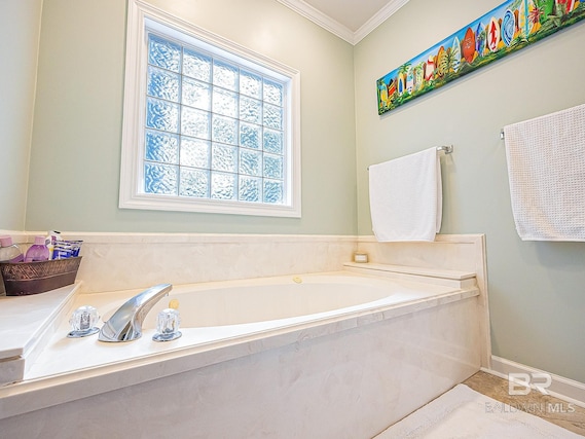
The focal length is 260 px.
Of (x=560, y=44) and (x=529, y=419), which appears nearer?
(x=529, y=419)

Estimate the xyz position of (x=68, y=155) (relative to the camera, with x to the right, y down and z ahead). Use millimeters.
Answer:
(-1145, -325, 1283)

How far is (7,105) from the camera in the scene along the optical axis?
0.96 meters

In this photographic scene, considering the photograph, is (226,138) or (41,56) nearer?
(41,56)

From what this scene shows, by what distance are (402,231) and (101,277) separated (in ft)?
6.32

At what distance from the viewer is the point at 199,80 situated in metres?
1.80

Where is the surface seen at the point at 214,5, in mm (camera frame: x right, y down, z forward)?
(-542, -1466, 1780)

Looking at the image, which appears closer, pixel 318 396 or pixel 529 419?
pixel 318 396

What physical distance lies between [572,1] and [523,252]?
48.7 inches

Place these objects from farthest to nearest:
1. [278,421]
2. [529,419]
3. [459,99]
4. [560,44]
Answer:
[459,99] > [560,44] > [529,419] > [278,421]

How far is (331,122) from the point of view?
2.35 m

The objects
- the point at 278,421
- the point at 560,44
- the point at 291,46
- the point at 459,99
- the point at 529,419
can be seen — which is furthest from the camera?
the point at 291,46

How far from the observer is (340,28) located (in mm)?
2438

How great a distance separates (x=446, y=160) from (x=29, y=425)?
2187 millimetres

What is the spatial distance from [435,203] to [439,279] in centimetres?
50

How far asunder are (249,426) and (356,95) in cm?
261

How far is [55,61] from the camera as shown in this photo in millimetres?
1277

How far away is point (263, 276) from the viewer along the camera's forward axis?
6.07ft

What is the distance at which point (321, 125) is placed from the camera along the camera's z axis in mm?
2283

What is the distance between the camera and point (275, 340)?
0.79m

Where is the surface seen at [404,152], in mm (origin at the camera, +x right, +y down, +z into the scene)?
(855, -516, 2081)

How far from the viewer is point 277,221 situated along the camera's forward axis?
197 centimetres

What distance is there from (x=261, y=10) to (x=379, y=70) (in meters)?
1.08
